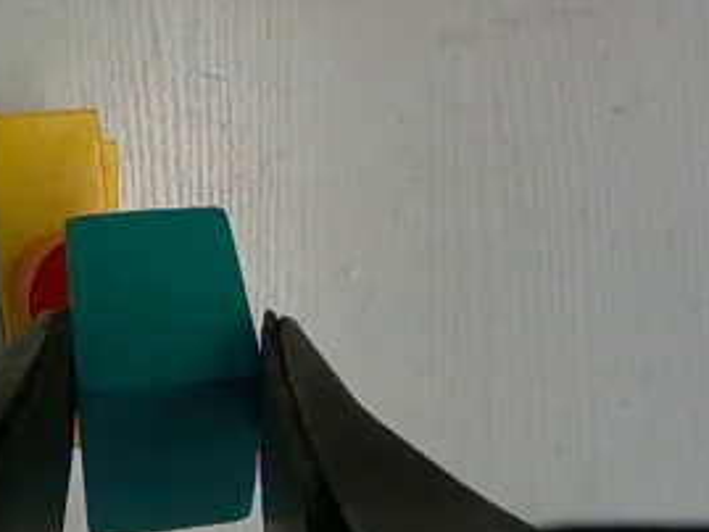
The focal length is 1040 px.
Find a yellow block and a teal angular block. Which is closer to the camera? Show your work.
Yellow block: pixel (51, 156), depth ≈ 22.7 cm
Teal angular block: pixel (164, 325), depth ≈ 14.1 cm
Depths: 14.1 < 22.7
Closer to the camera: teal angular block
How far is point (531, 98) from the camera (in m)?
0.323
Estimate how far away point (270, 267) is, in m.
0.304
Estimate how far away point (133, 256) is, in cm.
15.0
